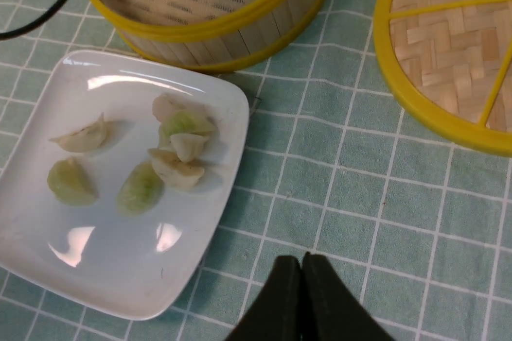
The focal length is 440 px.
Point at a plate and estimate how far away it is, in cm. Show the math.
Pixel: (23, 225)
Edges: (60, 295), (174, 68)
Size in pixels = √((174 − 60)² + (295 − 68)²) = 254 px
Physical size ≈ 23.8 cm
Distance = focal length × physical size ÷ size in pixels = 440 × 23.8 ÷ 254 = 41.2 cm
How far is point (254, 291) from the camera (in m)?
0.380
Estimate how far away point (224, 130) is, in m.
0.423
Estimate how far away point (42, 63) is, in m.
0.506
